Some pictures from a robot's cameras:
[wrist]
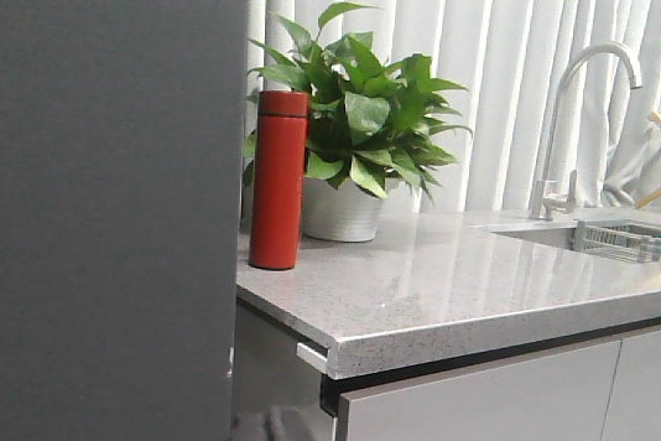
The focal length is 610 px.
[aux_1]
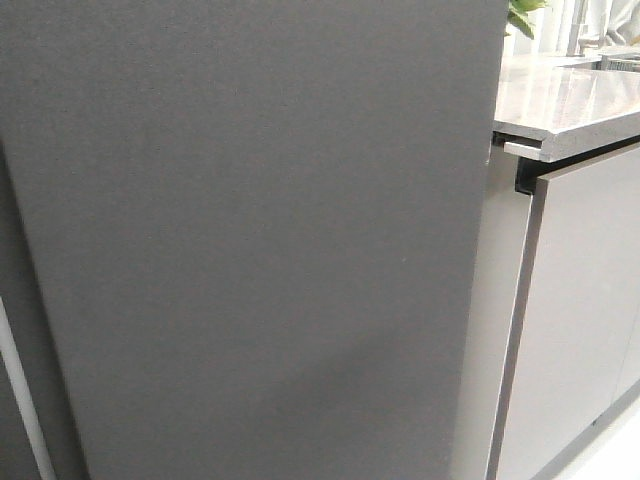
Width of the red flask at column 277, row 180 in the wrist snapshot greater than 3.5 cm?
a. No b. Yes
b. Yes
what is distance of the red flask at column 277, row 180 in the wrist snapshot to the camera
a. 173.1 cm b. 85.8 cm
b. 85.8 cm
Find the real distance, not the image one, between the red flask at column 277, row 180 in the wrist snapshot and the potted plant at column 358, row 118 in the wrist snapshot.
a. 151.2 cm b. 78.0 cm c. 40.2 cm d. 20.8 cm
d. 20.8 cm
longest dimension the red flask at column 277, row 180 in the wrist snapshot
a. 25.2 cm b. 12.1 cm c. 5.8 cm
a. 25.2 cm
